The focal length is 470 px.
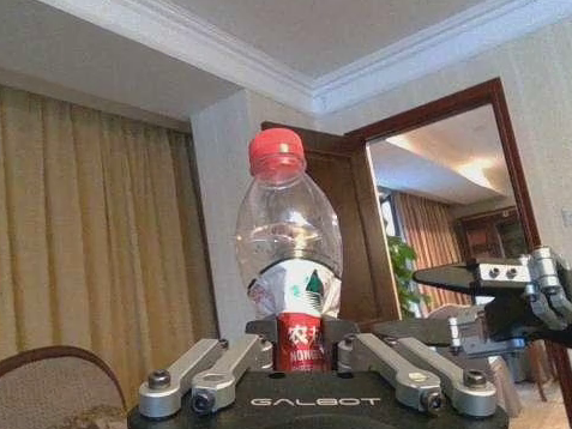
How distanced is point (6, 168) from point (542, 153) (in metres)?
2.597

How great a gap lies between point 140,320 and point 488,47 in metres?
2.381

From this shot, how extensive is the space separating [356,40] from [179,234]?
1564mm

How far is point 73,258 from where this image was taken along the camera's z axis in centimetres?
236.8

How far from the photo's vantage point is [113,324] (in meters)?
2.476

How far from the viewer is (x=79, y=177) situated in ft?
8.246

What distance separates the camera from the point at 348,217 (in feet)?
8.672

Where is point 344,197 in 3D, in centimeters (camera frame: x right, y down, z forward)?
(32.9, -9.7, 266.4)

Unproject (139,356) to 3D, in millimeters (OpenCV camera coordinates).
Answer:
(-797, 775, 2536)

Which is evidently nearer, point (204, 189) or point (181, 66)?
point (181, 66)

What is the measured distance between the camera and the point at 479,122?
2.648m

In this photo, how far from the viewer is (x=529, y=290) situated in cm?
27.5

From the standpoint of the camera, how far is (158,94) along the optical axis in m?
2.451

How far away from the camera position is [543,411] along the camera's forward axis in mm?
3571

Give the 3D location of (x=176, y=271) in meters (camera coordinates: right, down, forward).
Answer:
(-0.670, 0.351, 2.882)

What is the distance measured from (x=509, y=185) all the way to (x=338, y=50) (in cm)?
124.8

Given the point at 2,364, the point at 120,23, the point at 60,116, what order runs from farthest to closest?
the point at 60,116, the point at 120,23, the point at 2,364

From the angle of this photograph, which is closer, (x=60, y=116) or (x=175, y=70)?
(x=175, y=70)

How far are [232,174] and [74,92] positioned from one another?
91.2cm

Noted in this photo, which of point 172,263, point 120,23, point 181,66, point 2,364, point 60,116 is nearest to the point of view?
point 2,364

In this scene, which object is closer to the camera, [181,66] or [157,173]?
[181,66]

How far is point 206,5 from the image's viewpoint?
2.181 m

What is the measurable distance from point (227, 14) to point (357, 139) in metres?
1.075
